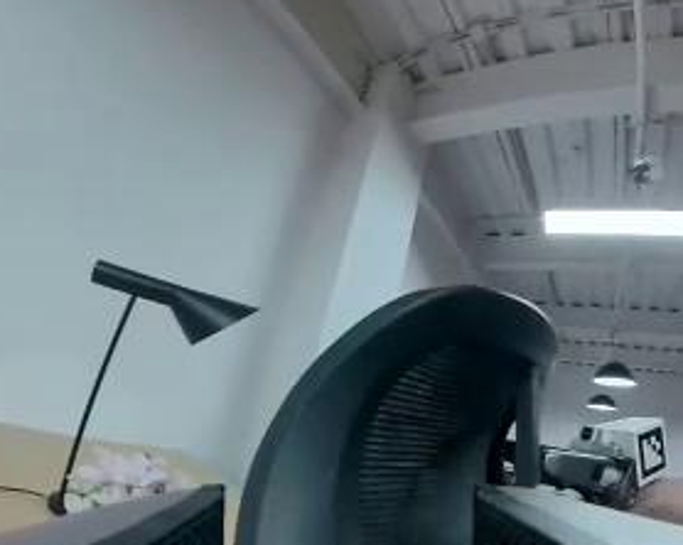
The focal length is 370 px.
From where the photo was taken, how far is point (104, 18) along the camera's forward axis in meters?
0.94

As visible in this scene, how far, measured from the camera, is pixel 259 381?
1462 mm

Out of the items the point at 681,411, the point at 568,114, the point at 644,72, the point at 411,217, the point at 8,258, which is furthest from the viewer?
the point at 681,411

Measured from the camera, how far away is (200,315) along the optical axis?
616mm

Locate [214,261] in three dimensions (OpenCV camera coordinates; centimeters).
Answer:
(-46.3, -4.6, 132.1)

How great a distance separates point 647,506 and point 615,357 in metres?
4.96

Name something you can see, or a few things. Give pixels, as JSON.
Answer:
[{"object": "backrest", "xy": [377, 487]}]

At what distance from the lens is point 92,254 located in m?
0.97

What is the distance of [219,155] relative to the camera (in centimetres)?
133.2

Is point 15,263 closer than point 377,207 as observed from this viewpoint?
Yes

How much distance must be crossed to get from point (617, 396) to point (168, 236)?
16.777 feet

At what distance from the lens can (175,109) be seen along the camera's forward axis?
117.9cm

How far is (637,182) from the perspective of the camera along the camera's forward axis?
4.931ft

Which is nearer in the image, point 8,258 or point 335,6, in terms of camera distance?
point 8,258

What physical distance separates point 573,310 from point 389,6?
3.99 metres

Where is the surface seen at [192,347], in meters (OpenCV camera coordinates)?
(-0.526, 0.258, 1.233)

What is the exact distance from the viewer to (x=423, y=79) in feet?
6.63

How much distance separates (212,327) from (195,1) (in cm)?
129.8
